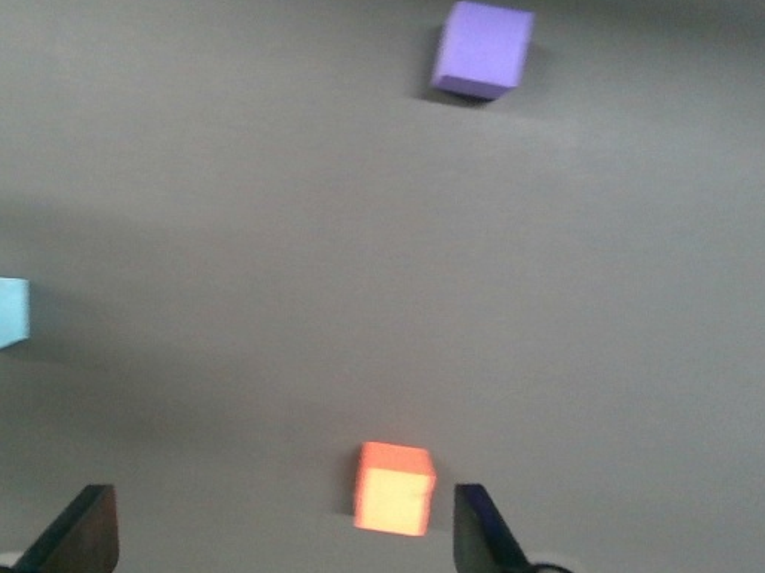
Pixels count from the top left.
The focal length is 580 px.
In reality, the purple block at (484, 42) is 6.9 centimetres wide.
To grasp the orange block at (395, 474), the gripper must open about 6.7 centimetres.
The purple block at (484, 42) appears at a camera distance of 47.0 centimetres.
